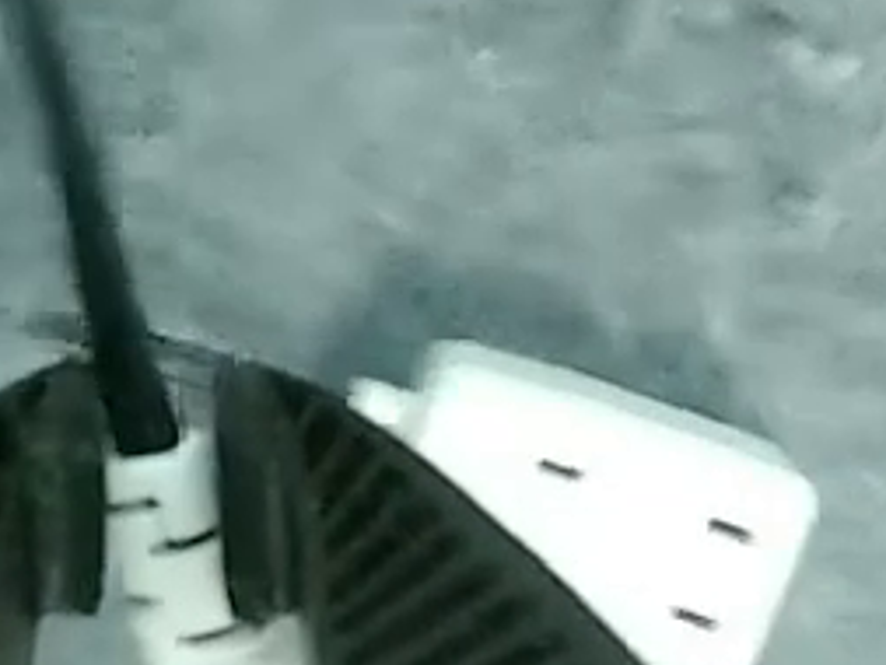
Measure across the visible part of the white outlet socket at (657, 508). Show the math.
True size ≈ 4.9 cm
Endpoints: (469, 341), (775, 613)
Size in pixels = sqrt((775 - 469)^2 + (613 - 341)^2) = 409 px
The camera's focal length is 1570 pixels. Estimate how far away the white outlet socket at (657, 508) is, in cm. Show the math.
Distance from the camera = focal length * true size / size in pixels = 1570 * 4.9 / 409 = 18.8 cm
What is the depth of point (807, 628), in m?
0.21
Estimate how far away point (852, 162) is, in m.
0.20
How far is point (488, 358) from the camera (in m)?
0.20
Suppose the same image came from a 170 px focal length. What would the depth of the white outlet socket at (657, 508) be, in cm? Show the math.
Distance from the camera = focal length * true size / size in pixels = 170 * 4.9 / 409 = 2.0 cm
